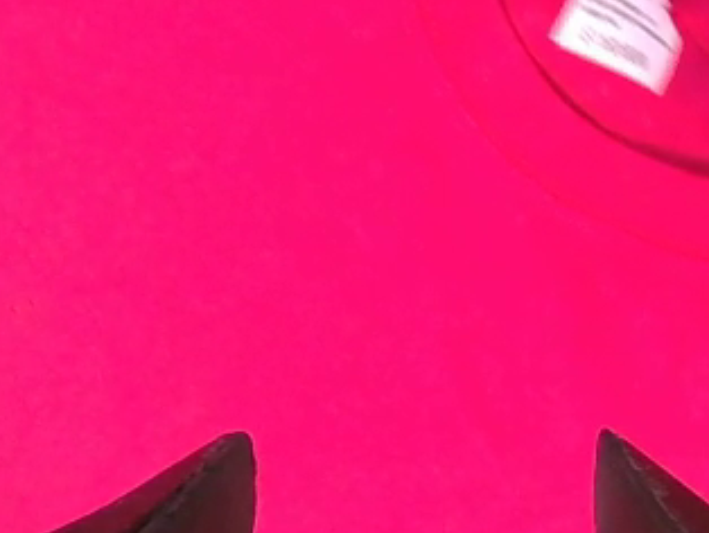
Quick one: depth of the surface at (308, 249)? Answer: 25.9 cm
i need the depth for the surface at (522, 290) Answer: 24.5 cm
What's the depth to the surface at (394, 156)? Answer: 24.1 cm
